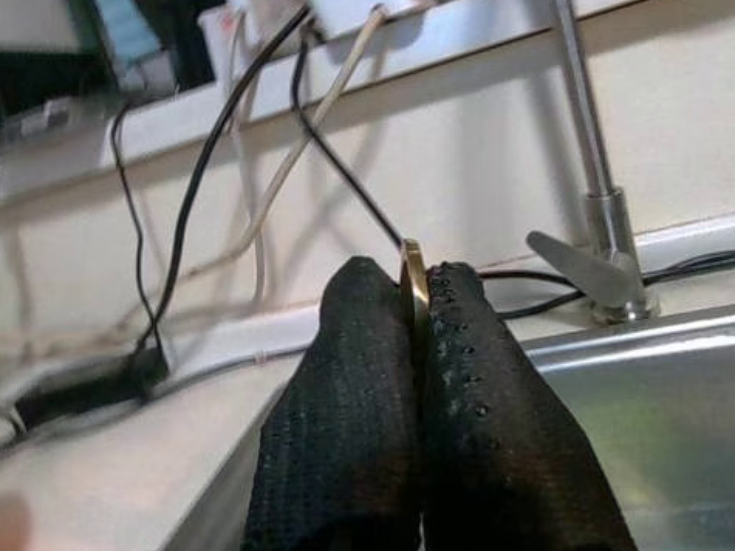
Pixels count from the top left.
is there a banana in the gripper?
no, there isn't

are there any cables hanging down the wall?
yes, several

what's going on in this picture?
two black gripper fingers are pinching a thin gold-colored ring or disc next to a metal sink, with a bunch of cables along the wall behind.

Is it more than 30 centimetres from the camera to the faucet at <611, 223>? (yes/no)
Yes.

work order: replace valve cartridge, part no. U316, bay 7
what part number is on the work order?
U316

